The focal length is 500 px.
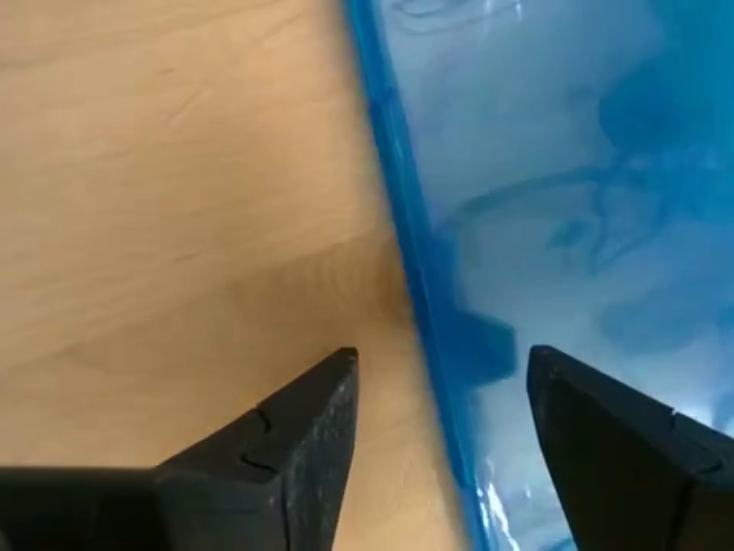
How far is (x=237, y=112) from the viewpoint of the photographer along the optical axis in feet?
0.32

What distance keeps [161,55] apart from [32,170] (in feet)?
0.10

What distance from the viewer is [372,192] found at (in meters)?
0.11

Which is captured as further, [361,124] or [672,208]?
[672,208]

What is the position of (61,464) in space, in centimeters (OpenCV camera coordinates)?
(-5.9, 3.7, 9.7)

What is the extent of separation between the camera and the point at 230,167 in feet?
0.32

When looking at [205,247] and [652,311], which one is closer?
[205,247]

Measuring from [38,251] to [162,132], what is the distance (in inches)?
1.20

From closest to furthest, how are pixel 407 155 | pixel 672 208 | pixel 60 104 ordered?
pixel 60 104
pixel 407 155
pixel 672 208

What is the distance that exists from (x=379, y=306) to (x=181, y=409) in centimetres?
4.7

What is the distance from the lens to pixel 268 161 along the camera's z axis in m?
0.10

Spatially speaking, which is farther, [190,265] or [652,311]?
[652,311]

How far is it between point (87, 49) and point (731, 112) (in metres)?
0.16

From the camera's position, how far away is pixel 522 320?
0.410 feet

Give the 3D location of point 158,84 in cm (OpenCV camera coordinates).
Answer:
(-3.8, -3.5, 9.1)

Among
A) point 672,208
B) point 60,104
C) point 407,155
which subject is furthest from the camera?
point 672,208

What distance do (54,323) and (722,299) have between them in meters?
0.17

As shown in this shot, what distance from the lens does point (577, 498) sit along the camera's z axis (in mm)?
80

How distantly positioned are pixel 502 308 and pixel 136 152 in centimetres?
8.8

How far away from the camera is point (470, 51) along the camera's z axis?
0.11 metres

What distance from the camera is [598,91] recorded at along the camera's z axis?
12.0 cm

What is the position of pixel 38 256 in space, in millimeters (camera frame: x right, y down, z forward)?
(-58, -3, 90)

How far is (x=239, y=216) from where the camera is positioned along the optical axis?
0.326 ft
